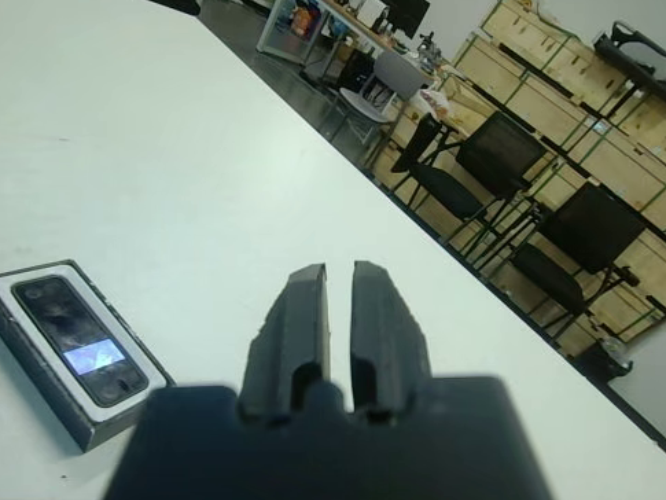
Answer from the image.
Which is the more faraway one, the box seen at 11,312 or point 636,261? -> point 636,261
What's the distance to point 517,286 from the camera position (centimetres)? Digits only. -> 242.6
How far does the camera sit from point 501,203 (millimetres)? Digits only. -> 2546
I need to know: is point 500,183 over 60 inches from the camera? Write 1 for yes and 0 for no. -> 1
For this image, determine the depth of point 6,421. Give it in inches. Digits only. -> 7.3
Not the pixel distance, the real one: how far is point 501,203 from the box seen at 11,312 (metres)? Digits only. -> 2.652
